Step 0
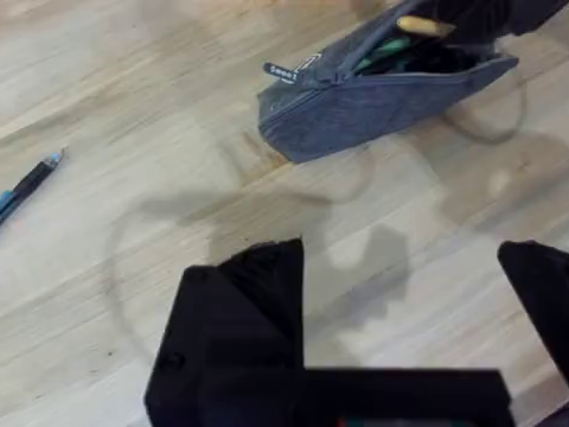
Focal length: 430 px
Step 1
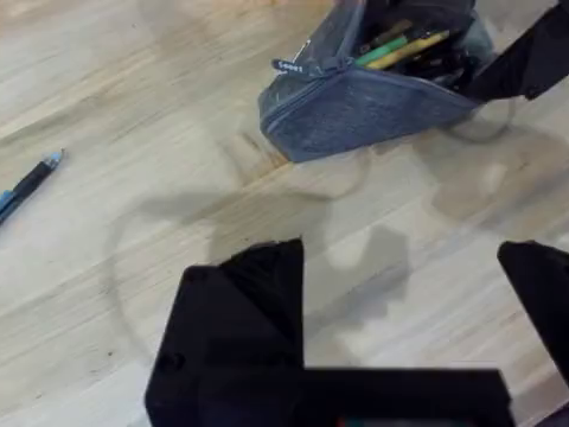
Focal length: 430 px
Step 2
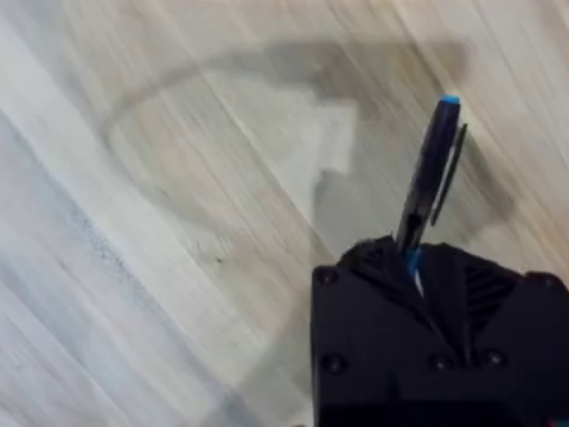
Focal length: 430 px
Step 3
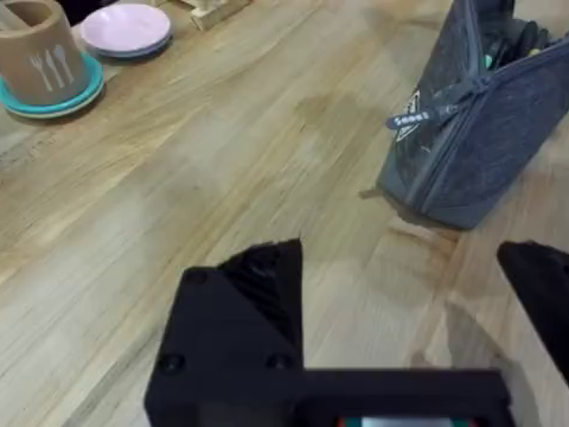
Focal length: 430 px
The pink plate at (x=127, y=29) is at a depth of 41 centimetres.
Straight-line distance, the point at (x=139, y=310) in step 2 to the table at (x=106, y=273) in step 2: 4 centimetres.
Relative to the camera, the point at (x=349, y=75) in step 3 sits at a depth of 40 centimetres.
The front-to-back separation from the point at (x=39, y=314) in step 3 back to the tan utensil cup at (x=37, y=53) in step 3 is 6 centimetres.
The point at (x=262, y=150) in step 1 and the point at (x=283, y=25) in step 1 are 12 centimetres apart.
